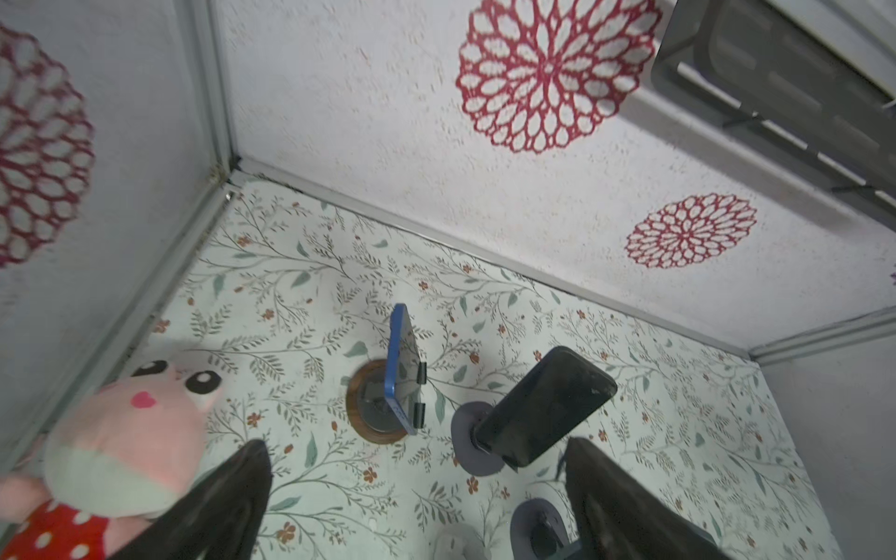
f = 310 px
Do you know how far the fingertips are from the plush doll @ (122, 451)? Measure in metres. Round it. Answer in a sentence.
Measured from the fingertips, the plush doll @ (122, 451) is 0.26 m away.
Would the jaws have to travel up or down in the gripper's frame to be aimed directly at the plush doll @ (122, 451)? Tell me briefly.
The gripper should go down.
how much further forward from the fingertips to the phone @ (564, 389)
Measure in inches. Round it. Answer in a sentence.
The along-axis distance from the fingertips to the phone @ (564, 389) works out to 6 in.
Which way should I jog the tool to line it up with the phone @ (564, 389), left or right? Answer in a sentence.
From the hand's current position, the phone @ (564, 389) is to the right.
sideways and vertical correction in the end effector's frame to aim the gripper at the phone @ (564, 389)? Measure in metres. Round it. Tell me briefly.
The gripper should go 0.14 m right and 0.14 m down.
